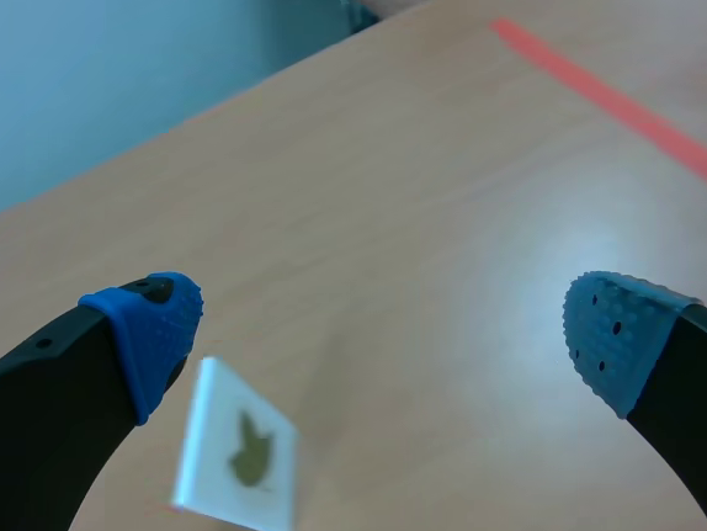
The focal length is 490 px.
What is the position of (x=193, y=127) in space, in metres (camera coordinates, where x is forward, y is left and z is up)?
(0.503, 0.167, 0.144)

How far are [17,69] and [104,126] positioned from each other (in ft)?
0.458

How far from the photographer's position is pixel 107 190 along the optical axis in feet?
1.564

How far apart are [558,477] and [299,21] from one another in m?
0.918

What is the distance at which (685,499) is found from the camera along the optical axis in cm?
21.4

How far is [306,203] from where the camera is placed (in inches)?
15.35

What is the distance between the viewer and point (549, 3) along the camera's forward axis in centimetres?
46.6

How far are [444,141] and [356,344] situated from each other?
0.613 feet

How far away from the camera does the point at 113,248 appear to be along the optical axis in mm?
421

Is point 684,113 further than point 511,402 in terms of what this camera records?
Yes

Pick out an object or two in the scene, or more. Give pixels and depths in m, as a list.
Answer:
- white card [240,450]: 0.229 m

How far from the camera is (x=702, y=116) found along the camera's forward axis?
1.107 feet

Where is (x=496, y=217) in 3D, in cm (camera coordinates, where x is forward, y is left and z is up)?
(33.3, -9.8, 3.3)

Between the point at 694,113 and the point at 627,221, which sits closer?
the point at 627,221

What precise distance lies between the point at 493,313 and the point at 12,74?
0.754 meters

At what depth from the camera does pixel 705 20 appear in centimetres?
39.4

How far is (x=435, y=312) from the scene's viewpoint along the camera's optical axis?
0.302 meters

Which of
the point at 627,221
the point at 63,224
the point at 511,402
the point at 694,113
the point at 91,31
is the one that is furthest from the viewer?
the point at 91,31
